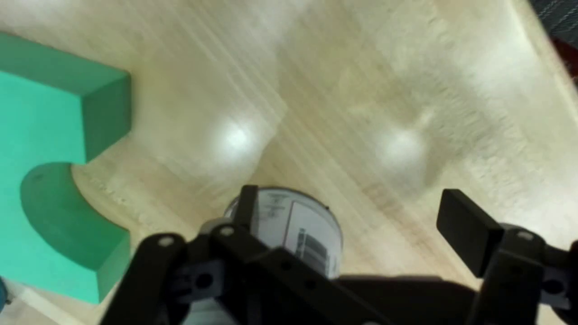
<question>What distance separates the green block at <41, 122> from the camera (centimeters)?</question>
<answer>15.3</answer>
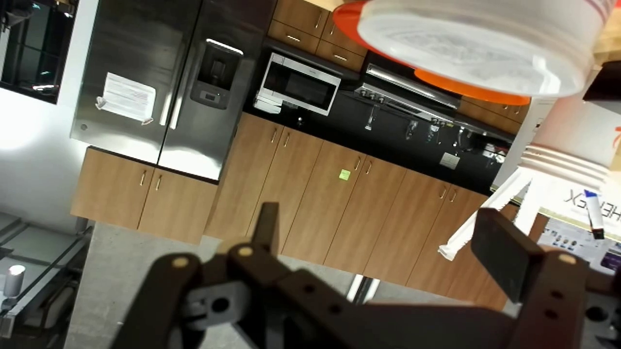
<question>What distance separates the tin at <476, 43> from the camera (centimeters)?</question>
<answer>11.3</answer>
